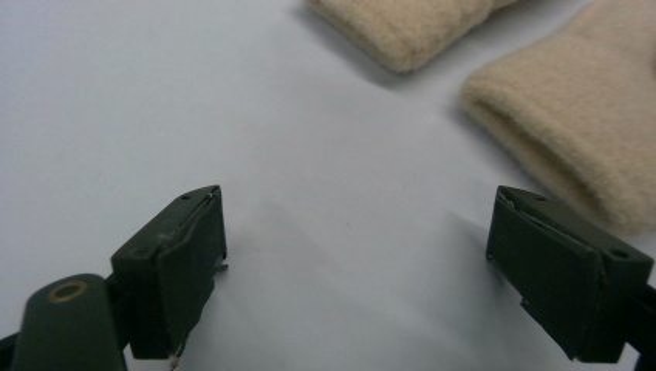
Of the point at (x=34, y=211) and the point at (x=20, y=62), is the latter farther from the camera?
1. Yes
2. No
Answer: 1. Yes
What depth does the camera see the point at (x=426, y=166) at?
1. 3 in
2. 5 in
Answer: 2. 5 in
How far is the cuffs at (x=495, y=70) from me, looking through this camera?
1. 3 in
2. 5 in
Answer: 2. 5 in
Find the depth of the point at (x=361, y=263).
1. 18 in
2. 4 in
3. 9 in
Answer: 2. 4 in
